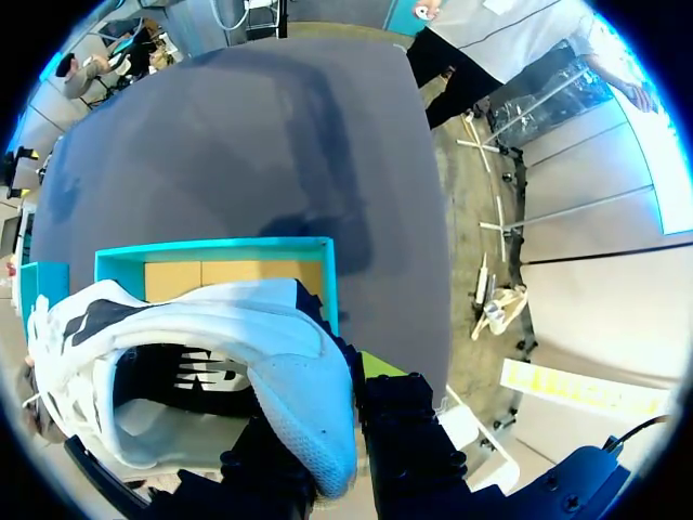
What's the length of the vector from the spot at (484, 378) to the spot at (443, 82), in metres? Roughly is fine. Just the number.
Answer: 2.3
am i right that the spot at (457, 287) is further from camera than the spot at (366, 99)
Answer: yes
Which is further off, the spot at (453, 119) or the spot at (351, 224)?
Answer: spot at (453, 119)
